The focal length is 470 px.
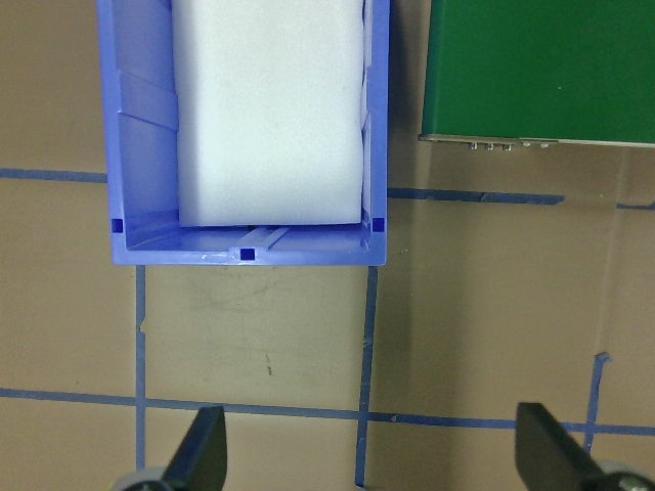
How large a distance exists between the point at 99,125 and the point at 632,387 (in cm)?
61.4

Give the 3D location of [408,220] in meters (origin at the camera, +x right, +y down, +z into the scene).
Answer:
(0.078, -0.026, 0.478)

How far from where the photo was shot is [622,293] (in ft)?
1.577

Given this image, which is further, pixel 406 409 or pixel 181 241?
pixel 406 409

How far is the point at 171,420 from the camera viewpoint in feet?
1.726

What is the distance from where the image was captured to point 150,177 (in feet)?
1.292

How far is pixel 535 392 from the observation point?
1.645ft

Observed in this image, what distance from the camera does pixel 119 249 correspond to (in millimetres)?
357

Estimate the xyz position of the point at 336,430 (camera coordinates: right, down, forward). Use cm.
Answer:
(0.5, 20.2, 51.9)

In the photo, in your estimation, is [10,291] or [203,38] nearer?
[203,38]

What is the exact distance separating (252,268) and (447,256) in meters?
0.202

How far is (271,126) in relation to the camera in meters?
0.438

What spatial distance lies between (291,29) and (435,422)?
1.389 ft

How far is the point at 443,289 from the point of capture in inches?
19.23

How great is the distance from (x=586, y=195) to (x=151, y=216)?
0.409m

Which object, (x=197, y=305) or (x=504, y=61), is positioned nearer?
(x=504, y=61)

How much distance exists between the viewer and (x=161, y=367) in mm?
517

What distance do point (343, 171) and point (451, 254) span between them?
0.142 meters

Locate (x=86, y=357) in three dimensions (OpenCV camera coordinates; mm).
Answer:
(-269, 122, 519)

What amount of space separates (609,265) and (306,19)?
37.9 cm

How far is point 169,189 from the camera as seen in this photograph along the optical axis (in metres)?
0.431
